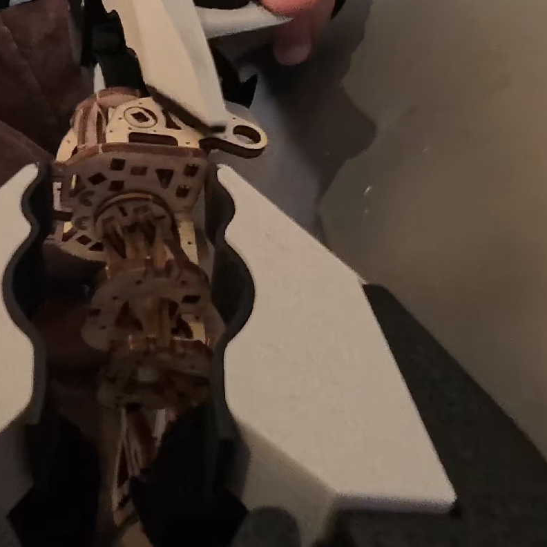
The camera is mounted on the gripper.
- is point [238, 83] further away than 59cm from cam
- No.
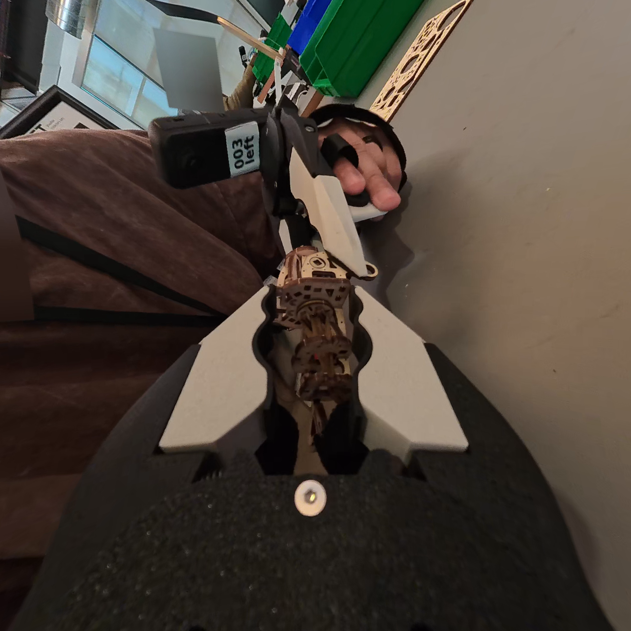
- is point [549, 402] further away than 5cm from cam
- Yes.
